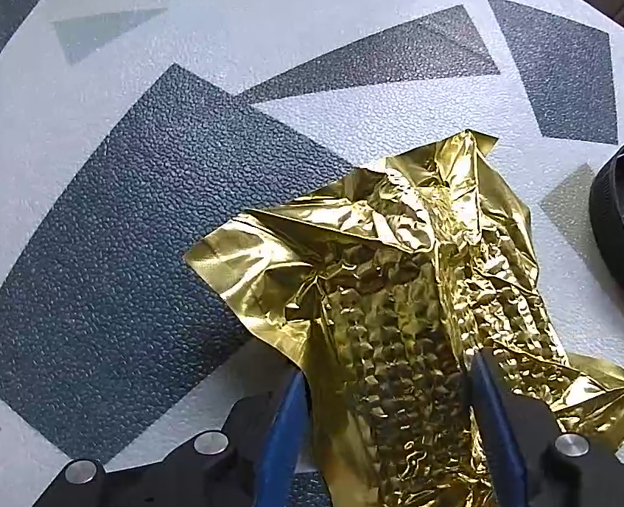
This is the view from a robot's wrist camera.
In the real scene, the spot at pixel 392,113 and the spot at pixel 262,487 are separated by 6.2 inches, point to point.
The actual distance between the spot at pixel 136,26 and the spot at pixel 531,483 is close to 9.1 inches.
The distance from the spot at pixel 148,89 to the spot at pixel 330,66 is 3.2 inches.
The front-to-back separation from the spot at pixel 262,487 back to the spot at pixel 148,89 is 4.0 inches.
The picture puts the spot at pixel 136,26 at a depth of 7.4 inches.
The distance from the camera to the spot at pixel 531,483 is 2.6 inches.
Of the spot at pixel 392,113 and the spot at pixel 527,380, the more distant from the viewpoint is the spot at pixel 392,113.
